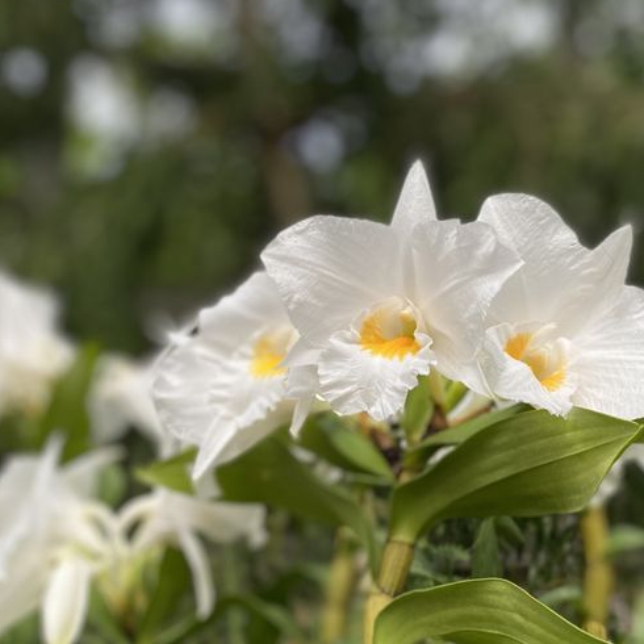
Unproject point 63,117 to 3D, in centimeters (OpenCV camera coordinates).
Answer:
(-58, -46, 229)

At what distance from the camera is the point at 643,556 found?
581 mm

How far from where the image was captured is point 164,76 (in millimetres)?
2286

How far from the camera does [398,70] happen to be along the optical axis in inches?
86.0

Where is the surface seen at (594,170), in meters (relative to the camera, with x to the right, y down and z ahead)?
(0.46, -0.26, 1.74)

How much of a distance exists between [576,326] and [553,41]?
2.54 metres

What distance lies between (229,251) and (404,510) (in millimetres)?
1700

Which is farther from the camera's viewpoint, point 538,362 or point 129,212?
point 129,212

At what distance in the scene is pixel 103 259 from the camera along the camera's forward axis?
6.11 feet

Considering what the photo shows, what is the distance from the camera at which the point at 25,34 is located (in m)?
1.99

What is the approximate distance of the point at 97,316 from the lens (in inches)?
72.5

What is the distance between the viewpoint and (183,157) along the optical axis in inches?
78.8

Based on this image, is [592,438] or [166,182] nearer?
[592,438]

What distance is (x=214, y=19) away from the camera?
2.62 meters

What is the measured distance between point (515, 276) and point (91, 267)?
1.60 metres

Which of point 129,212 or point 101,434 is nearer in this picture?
point 101,434

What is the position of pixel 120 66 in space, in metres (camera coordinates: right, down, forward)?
(-0.44, -0.55, 2.21)

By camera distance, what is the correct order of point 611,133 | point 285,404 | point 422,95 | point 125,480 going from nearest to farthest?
point 285,404, point 125,480, point 611,133, point 422,95

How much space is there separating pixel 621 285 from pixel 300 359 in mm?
108

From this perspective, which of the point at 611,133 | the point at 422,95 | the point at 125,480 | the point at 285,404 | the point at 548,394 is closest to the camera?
the point at 548,394

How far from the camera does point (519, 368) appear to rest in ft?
1.00

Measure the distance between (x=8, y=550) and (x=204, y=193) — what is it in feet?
5.26

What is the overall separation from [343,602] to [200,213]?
1.55 m
